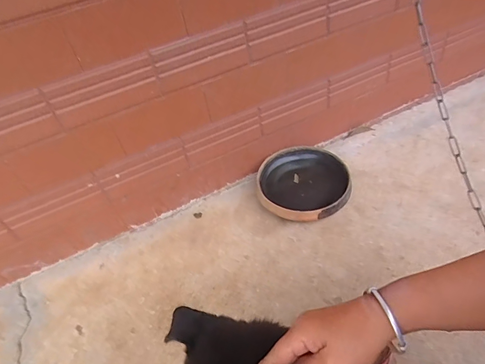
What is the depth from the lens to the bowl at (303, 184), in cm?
88.9
